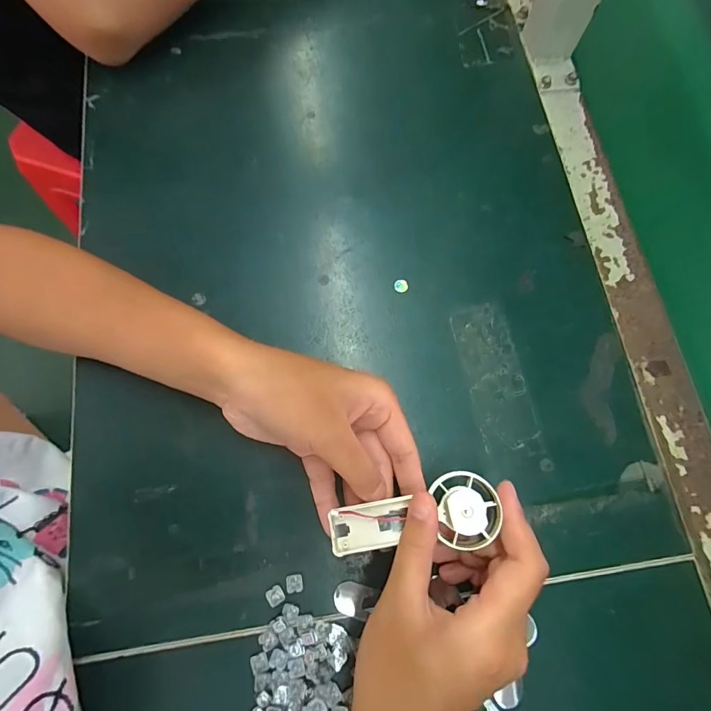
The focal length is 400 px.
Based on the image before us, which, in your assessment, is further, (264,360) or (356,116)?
(356,116)

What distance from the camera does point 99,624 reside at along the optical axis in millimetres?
247

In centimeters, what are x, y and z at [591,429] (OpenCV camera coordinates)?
(16.6, 5.2, 28.2)

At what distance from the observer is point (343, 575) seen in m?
0.255

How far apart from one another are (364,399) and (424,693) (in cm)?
13.8

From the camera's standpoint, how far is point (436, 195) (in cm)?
32.9

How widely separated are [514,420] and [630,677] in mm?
164

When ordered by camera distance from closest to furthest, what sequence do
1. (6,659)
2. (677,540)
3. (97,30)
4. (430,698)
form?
(430,698)
(6,659)
(677,540)
(97,30)

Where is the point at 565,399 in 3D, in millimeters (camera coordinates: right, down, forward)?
(151, 31, 287)

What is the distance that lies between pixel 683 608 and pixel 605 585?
50mm

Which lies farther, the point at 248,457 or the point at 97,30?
the point at 97,30

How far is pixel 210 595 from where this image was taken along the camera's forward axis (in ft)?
0.824

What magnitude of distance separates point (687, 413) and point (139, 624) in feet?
1.293

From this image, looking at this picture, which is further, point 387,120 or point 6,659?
point 387,120

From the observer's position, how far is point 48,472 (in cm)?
35.7

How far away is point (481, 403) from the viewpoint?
0.937 ft

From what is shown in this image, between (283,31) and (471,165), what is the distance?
233 mm

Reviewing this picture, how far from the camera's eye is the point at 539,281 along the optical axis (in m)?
0.311

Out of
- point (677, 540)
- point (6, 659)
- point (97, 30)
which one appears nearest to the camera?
point (6, 659)

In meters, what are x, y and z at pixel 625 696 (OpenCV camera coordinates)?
(0.164, 0.207, 0.243)

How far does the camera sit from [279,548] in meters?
0.259

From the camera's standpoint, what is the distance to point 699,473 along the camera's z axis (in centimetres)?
27.6

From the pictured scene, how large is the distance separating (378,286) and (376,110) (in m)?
0.170
